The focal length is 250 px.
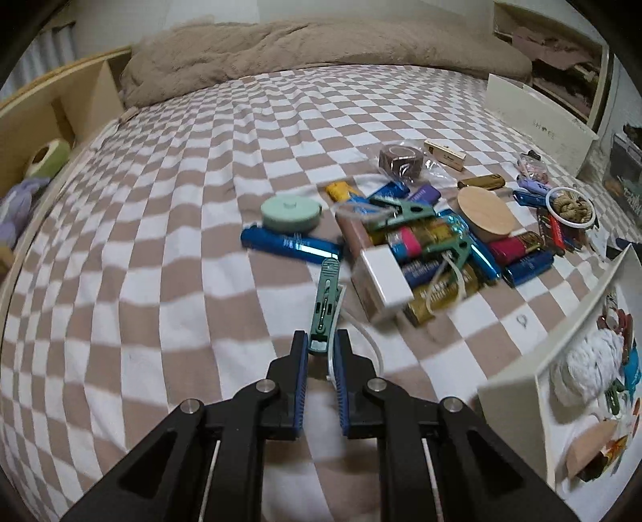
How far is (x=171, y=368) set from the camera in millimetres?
127

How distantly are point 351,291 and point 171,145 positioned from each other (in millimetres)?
386

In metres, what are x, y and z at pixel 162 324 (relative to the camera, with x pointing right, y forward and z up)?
(-0.109, 0.146, -0.035)

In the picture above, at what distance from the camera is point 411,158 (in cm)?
22.0

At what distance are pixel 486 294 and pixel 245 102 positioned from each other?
547mm

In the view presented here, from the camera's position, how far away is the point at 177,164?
28.1cm

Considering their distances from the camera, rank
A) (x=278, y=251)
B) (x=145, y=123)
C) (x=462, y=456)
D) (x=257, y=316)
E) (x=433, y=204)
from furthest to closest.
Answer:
(x=145, y=123) → (x=433, y=204) → (x=278, y=251) → (x=257, y=316) → (x=462, y=456)

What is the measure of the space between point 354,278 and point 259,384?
0.103 metres

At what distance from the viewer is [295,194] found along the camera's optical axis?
0.225 m

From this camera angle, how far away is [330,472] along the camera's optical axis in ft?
0.311

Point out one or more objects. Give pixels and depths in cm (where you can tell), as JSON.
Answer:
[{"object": "checkered bedspread", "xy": [160, 241], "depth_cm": 19.4}, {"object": "green clothespin", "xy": [326, 305], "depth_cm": 12.6}, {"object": "cream container", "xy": [517, 386]}]

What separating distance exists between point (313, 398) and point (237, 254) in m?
0.121

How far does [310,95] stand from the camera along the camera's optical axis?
1.377 ft

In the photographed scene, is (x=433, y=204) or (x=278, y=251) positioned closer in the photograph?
(x=278, y=251)

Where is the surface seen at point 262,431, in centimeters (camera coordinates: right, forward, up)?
(-1.8, 6.6, -5.0)

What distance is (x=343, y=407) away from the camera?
74mm

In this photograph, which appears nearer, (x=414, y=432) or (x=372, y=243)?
(x=414, y=432)

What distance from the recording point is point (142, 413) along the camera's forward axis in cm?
10.6
